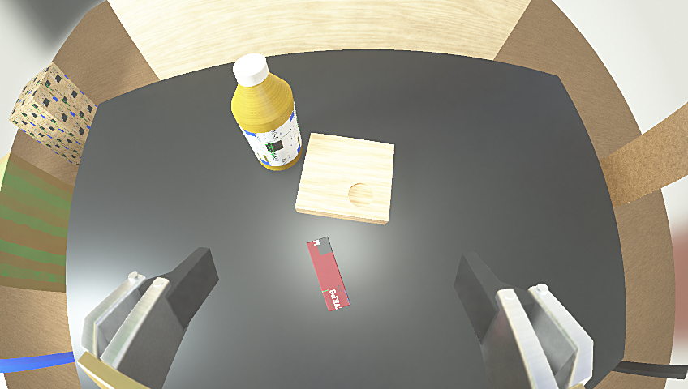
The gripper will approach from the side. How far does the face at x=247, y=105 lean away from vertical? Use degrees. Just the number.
31

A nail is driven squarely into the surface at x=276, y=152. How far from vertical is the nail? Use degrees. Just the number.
90

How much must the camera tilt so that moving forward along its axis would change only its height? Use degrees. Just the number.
18

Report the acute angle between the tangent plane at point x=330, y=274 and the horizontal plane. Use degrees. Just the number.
0

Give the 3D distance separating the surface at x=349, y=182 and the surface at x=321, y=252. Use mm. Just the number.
94

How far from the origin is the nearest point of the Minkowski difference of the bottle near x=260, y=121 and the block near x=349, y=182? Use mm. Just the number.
10

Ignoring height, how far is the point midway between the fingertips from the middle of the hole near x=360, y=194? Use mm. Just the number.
99

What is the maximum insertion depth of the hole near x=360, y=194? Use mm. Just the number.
5

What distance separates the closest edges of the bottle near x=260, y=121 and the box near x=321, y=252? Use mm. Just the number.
109

